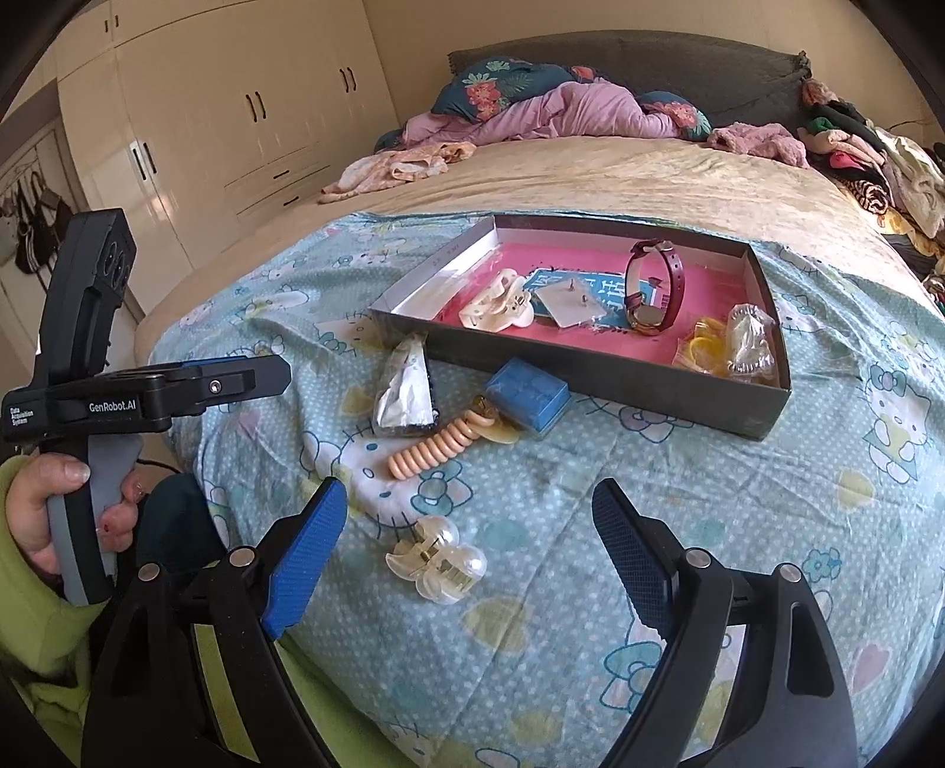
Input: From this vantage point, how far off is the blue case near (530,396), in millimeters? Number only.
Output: 201
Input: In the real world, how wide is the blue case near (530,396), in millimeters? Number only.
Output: 46
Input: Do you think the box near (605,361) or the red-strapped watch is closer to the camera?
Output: box
